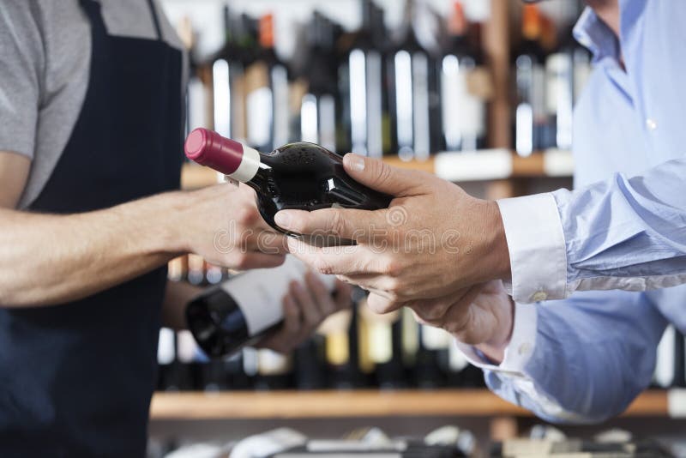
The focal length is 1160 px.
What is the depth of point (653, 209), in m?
0.967
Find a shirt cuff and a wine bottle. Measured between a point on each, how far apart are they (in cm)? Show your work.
Shirt cuff: at (535, 248), depth ≈ 95.2 cm
Wine bottle: at (285, 175), depth ≈ 92.6 cm
Difference across the image ≈ 21.2 cm
Depth difference = 95.2 − 92.6 = 2.6 cm
Straight-line distance = √(difference across the image² + depth difference²) = √(21.2² + 2.6²) = 21.4 cm
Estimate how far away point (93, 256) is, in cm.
104.9
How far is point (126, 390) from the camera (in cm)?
117.3
